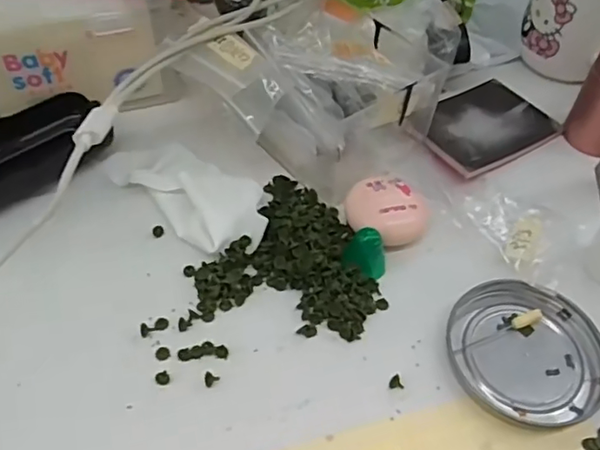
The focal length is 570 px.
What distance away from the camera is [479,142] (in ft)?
1.250

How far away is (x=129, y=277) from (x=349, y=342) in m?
0.128

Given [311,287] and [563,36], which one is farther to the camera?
[563,36]

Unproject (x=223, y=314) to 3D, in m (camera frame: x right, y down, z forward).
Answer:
(-0.041, 0.048, 0.304)

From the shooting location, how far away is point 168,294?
311 millimetres

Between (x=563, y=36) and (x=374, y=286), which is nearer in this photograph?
(x=374, y=286)

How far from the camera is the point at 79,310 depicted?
0.305 metres

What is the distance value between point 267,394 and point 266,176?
0.473 ft

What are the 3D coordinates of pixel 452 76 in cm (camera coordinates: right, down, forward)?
(11.9, -11.6, 44.3)

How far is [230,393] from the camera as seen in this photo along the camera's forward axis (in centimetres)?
27.6

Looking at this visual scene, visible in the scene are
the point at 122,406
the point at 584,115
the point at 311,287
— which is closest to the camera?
the point at 122,406

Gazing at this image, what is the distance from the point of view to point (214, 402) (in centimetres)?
27.3

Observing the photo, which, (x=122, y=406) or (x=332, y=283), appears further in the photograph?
(x=332, y=283)

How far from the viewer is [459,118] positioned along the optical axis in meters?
0.396

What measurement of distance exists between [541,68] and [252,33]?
237 millimetres

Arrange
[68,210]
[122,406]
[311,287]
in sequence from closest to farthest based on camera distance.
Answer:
[122,406] → [311,287] → [68,210]

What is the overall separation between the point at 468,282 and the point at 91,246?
0.216 metres

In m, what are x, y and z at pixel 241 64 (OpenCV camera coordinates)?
(-0.034, -0.093, 0.327)

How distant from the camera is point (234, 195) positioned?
346mm

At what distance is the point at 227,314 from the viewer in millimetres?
304

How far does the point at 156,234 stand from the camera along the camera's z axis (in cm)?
33.4

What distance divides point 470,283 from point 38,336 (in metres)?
0.232
